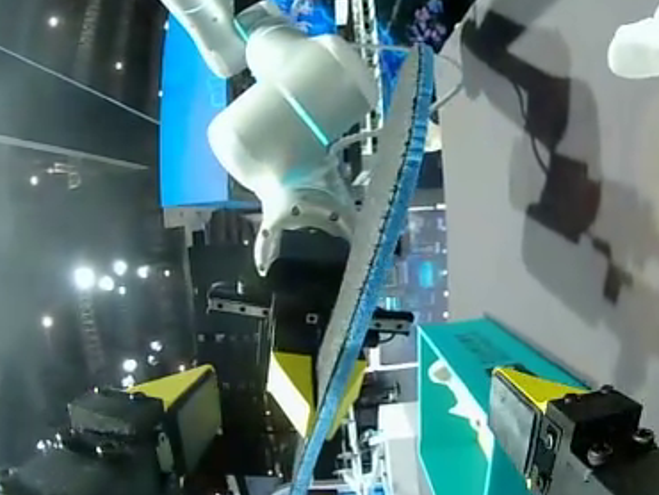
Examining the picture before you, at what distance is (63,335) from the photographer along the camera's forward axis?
3.840m

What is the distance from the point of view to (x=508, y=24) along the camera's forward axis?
46.2 cm

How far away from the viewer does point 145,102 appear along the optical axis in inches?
194.82

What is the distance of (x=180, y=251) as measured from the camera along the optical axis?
599.3 cm

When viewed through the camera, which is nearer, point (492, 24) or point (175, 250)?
point (492, 24)

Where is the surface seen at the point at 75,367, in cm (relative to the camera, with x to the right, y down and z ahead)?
(-340.4, 157.8, 398.6)

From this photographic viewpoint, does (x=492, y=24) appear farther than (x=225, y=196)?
No

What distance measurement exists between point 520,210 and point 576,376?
0.862ft

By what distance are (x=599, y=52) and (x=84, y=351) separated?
5550mm

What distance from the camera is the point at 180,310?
19.703 ft

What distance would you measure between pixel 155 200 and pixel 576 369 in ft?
19.949

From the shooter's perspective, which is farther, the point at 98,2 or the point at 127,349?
the point at 127,349

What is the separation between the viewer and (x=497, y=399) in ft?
0.305

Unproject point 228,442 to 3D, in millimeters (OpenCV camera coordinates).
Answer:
(-1902, 3513, 6034)

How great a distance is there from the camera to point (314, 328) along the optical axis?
0.213 m

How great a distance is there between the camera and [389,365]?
5906 mm

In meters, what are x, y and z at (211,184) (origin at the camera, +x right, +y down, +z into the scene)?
(-0.768, -0.400, 2.327)

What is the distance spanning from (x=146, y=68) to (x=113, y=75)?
740 millimetres

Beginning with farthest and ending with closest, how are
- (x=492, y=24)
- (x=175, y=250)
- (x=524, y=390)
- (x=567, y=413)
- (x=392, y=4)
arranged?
(x=175, y=250)
(x=392, y=4)
(x=492, y=24)
(x=524, y=390)
(x=567, y=413)

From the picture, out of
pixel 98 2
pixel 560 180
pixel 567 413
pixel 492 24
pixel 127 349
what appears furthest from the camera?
pixel 127 349

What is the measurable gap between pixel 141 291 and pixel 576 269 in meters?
5.942

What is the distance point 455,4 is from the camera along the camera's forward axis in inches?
88.06

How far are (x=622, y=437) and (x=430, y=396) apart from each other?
0.689m
